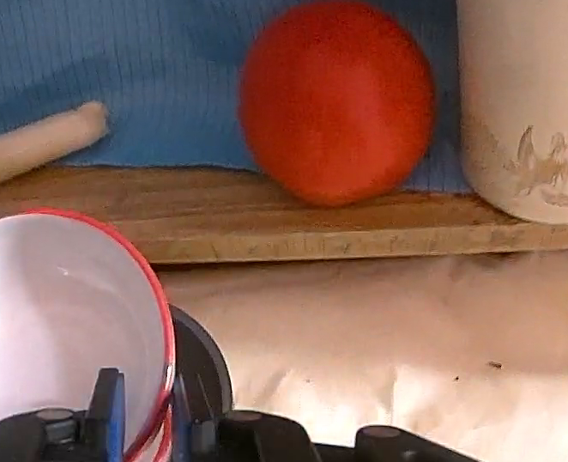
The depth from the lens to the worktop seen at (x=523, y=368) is 9 inches.
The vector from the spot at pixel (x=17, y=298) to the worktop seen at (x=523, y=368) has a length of 7 inches.
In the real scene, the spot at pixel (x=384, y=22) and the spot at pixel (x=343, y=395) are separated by 5 inches, point to point.
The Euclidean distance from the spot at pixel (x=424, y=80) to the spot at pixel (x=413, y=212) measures 2 inches.
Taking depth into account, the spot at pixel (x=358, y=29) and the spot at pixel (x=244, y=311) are 5 inches apart.
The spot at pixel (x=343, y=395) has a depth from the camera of 9 inches.
